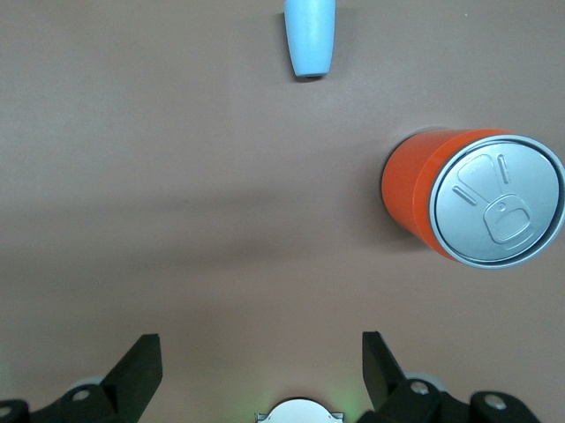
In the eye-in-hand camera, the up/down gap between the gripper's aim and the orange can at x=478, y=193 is 5 cm up.
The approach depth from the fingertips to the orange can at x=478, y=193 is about 25 cm.
